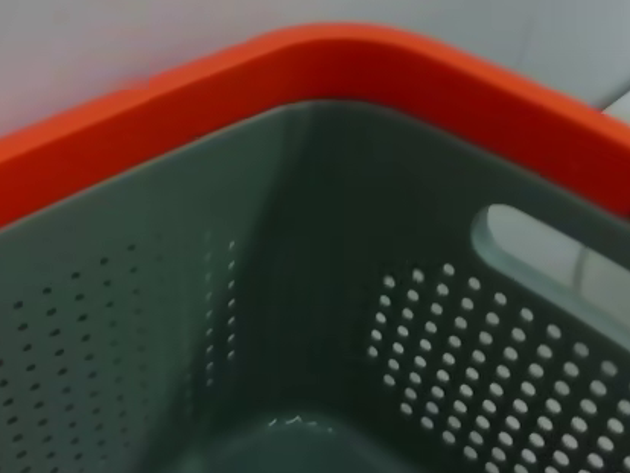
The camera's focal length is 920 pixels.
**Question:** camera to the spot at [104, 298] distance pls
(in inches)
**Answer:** 12 inches.

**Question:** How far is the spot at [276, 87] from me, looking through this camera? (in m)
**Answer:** 0.30 meters.

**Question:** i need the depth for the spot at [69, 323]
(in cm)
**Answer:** 29 centimeters.

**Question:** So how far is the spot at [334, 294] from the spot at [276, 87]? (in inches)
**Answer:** 4 inches.

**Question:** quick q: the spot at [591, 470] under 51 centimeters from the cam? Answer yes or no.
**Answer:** Yes.

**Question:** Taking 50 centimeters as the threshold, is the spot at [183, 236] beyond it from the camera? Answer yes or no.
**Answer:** No.

